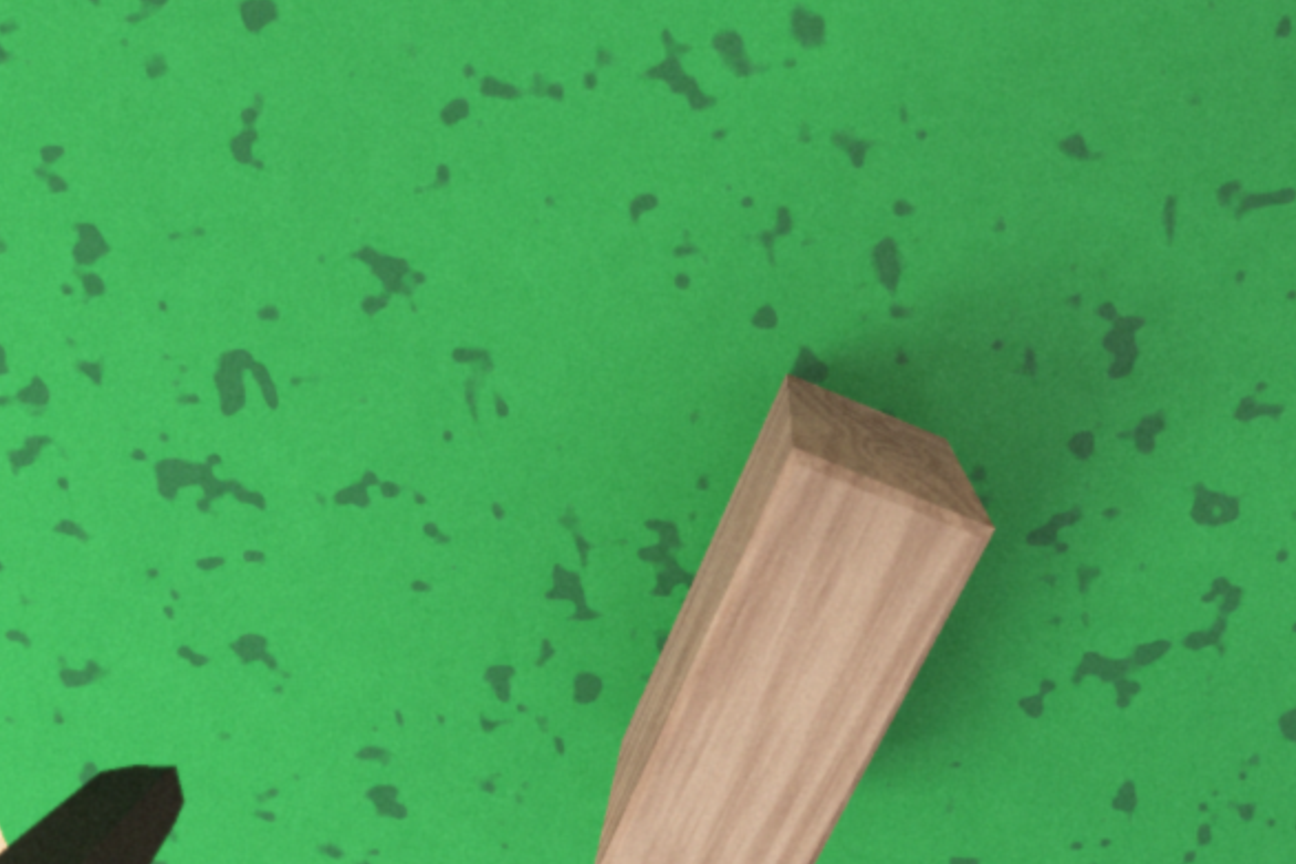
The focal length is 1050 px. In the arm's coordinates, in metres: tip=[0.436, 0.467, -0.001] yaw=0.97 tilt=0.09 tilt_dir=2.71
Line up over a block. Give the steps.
Block: pixel (786, 664)
Spot straight below the gripper: (744, 601)
Offset right in the image ≈ 0.006 m
Offset up in the image ≈ -0.008 m
Image right, in the arm's axes = (cos(yaw), sin(yaw)) = (cos(0.97), sin(0.97)) = (0.565, 0.825)
Image up, in the arm's axes = (-sin(yaw), cos(yaw)) = (-0.825, 0.565)
Move = offset right × image right + offset up × image up = 0.006 × (0.565, 0.825) + (-0.008) × (-0.825, 0.565) = (0.010, 0.000) m
Goal = tip + move = (0.436, 0.467) + (0.010, 0.000) = (0.446, 0.467) m
Length of the move = √(0.010² + 0.000²) = 0.010 m
Lined up before moving (within 0.02 m)? 0.010 < 0.02, so yes
